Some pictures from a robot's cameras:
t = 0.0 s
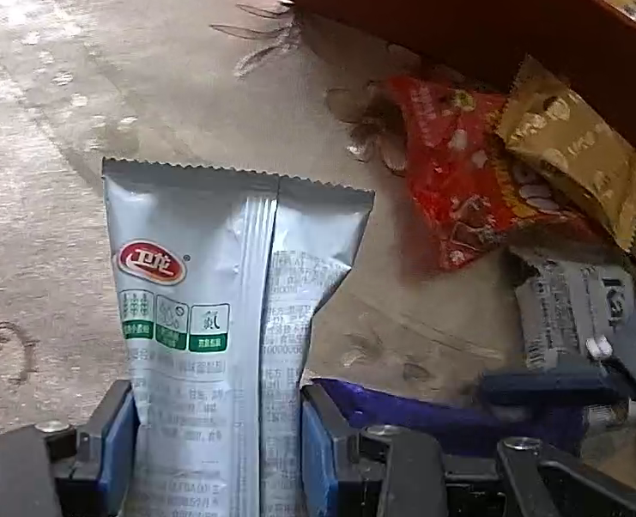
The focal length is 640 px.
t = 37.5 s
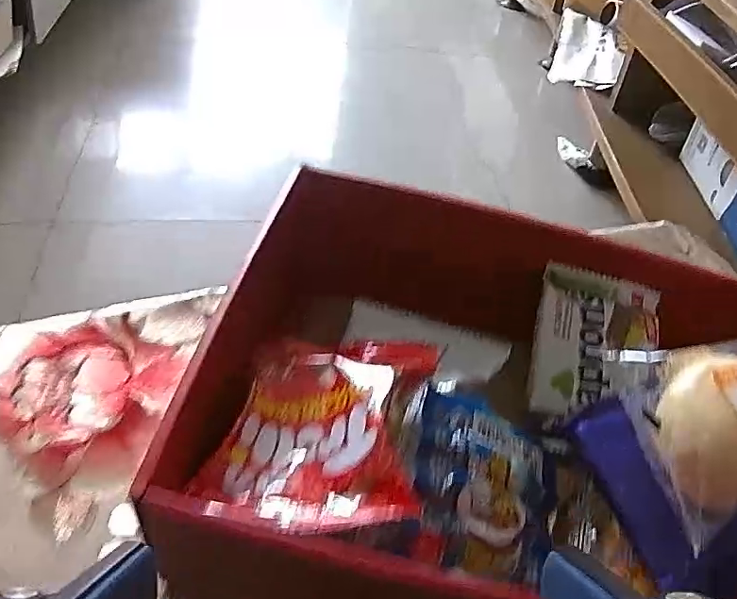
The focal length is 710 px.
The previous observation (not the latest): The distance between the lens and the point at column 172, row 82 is 21 cm.
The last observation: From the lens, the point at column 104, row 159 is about 91 cm away.
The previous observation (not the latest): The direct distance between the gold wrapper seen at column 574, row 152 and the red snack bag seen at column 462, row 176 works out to 5 cm.
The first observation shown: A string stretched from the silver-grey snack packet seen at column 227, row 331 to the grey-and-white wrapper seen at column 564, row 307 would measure 15 cm.
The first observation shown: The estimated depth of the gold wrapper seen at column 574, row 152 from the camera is 24 cm.
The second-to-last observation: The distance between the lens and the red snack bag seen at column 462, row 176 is 23 cm.
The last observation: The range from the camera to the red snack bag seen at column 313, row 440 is 23 cm.
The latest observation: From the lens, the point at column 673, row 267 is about 31 cm away.
